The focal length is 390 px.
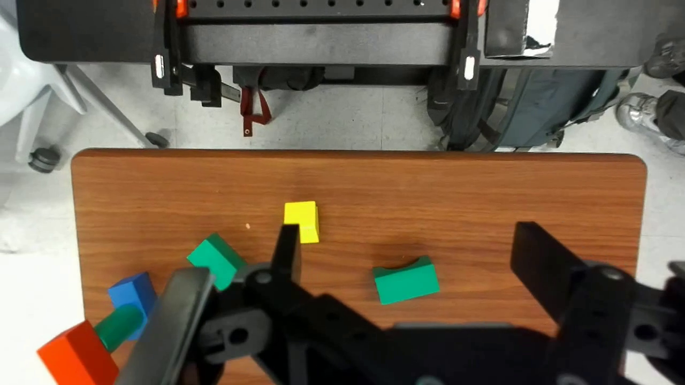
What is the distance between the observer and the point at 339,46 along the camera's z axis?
36.7cm

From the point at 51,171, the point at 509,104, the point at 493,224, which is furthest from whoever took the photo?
the point at 51,171

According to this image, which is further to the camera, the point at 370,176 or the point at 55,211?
the point at 55,211

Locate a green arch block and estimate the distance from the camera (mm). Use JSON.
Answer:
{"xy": [408, 282], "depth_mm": 381}

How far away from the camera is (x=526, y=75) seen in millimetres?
690

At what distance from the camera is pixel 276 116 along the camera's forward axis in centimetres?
111.2

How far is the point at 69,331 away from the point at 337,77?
0.813 metres

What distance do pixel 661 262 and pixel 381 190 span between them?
1.125m

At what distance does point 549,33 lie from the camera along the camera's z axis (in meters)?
0.342

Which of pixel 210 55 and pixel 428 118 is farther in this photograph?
pixel 428 118

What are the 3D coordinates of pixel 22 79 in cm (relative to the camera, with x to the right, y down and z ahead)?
(-53.3, -18.9, 65.3)

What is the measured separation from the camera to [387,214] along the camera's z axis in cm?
40.5

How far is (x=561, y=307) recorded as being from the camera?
5.06 inches

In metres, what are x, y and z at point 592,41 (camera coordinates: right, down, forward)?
(0.219, -0.134, 0.346)

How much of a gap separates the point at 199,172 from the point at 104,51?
147 millimetres

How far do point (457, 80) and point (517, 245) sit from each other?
20.5 centimetres

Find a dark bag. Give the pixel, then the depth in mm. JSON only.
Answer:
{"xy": [556, 104], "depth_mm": 848}

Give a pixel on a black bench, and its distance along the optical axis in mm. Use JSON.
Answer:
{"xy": [320, 45], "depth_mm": 367}

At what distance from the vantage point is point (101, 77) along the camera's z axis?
1191mm

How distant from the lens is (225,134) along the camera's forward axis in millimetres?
1180
